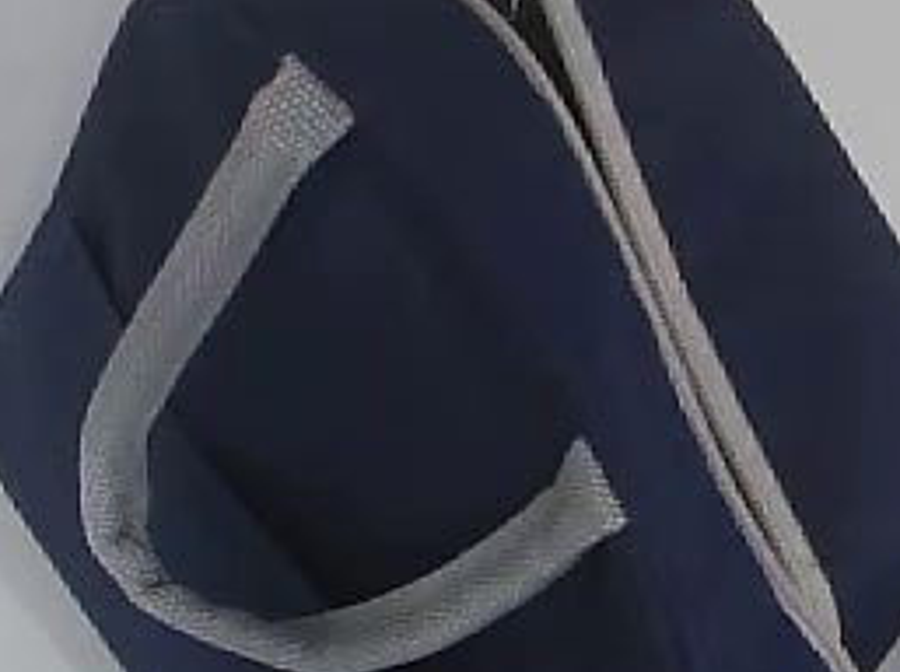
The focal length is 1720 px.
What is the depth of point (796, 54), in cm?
68.7
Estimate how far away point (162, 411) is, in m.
0.40
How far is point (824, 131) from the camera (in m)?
0.41
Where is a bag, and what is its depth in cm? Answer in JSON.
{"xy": [467, 390], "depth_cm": 35.6}
